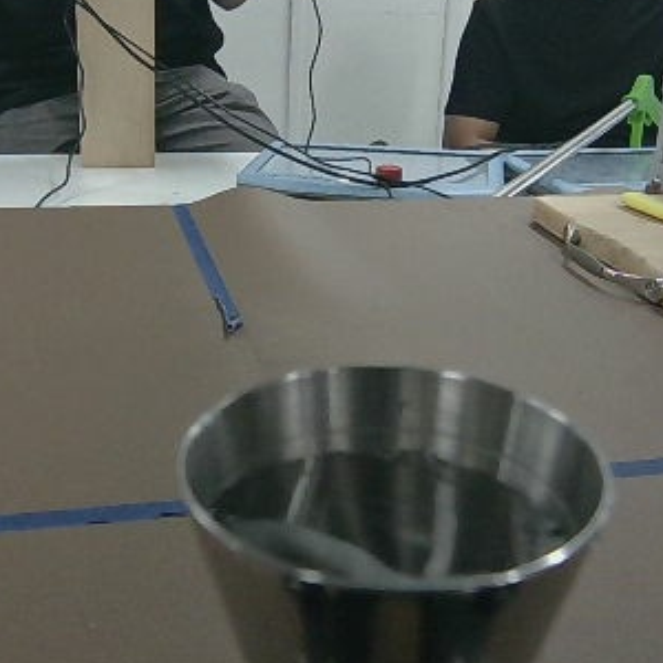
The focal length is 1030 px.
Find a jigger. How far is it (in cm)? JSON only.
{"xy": [396, 520], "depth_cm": 14.3}
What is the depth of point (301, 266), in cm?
59.7
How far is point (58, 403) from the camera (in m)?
0.41
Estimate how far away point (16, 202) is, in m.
1.13
